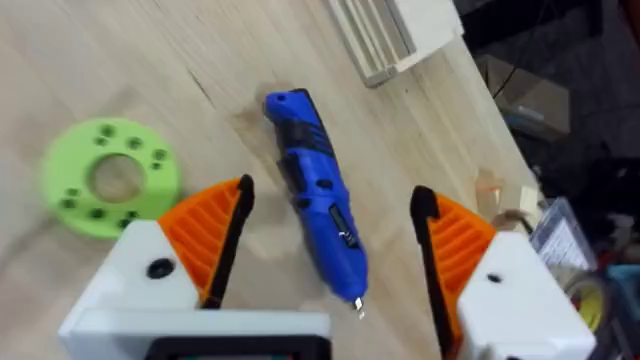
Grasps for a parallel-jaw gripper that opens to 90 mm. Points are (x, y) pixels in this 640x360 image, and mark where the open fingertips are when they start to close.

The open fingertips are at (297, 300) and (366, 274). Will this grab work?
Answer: No

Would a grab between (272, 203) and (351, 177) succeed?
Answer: Yes

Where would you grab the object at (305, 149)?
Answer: [[277, 204], [350, 184]]

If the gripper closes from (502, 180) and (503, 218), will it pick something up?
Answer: Yes

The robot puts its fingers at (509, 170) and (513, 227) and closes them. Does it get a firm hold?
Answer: Yes

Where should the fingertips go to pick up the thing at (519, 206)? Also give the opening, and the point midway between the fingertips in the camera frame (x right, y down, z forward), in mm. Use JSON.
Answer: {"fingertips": [[504, 220], [505, 177]], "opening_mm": 53, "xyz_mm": [223, 30, 453]}

